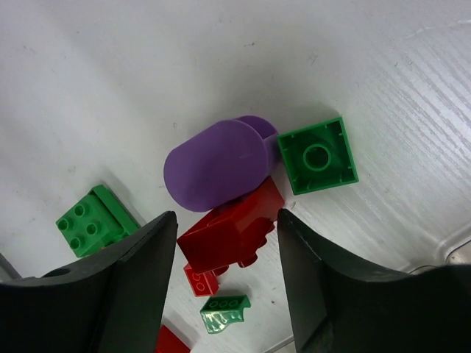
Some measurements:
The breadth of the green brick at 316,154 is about 3.3 centimetres.
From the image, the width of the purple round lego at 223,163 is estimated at 3.7 centimetres.
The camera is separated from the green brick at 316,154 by 15.2 centimetres.
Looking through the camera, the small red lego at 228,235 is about 12.2 centimetres away.
